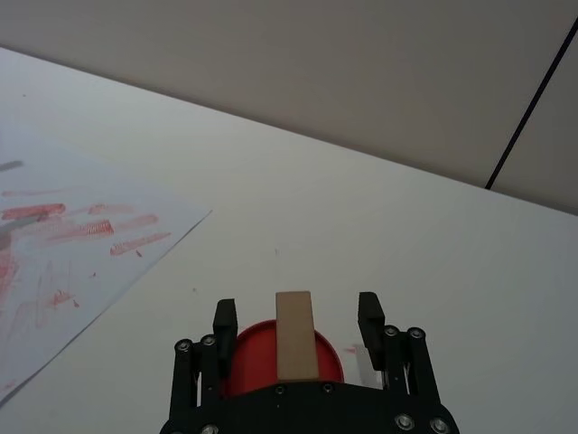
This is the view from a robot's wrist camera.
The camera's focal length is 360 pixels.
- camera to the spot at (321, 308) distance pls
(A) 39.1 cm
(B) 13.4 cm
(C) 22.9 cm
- (C) 22.9 cm
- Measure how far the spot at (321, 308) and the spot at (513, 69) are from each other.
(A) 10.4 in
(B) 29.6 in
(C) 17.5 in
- (A) 10.4 in
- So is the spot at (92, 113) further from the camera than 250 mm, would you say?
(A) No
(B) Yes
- (B) Yes
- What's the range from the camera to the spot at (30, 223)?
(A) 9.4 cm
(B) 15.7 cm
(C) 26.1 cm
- (C) 26.1 cm
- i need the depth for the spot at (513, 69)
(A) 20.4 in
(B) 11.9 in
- (B) 11.9 in
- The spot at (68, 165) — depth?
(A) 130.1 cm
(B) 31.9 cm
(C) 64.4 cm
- (B) 31.9 cm
